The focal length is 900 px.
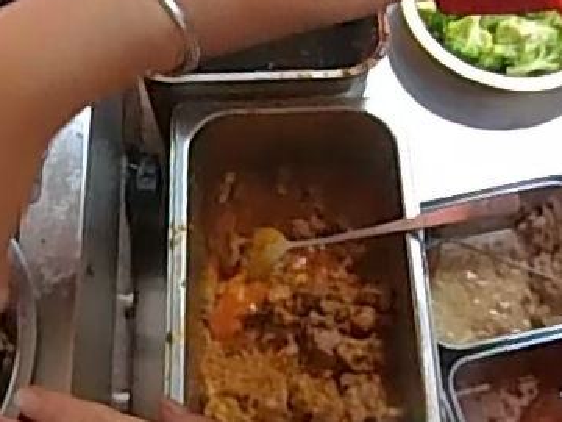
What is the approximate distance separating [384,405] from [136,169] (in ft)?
0.739

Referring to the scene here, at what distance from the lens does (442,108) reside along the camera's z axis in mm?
719

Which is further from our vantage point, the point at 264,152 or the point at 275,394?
the point at 264,152

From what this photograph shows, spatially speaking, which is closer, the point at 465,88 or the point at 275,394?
the point at 275,394

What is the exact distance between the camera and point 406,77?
70.8 cm

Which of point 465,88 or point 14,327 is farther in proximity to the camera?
point 465,88

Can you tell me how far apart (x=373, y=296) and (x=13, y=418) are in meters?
0.278

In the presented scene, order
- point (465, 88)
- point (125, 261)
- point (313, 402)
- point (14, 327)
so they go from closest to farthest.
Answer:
1. point (14, 327)
2. point (313, 402)
3. point (125, 261)
4. point (465, 88)

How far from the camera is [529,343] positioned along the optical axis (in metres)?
0.589

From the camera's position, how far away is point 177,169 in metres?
0.588

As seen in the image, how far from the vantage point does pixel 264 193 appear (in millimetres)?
651

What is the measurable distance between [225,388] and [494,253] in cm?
23.0

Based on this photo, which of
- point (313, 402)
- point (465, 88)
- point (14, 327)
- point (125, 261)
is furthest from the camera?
point (465, 88)

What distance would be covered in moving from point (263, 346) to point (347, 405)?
0.078 meters

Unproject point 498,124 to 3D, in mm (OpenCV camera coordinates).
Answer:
(173, -69, 721)

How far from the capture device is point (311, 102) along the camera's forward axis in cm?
62.0

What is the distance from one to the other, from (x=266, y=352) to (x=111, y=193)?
0.149 meters

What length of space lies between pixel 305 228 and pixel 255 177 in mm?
54

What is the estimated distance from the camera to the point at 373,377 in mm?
564

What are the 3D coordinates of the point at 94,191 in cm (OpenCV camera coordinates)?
(-12.5, -1.3, 59.3)

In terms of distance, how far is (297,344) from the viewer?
59.1 centimetres

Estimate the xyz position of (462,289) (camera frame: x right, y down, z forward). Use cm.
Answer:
(13.1, 5.7, 65.6)

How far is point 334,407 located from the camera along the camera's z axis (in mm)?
550
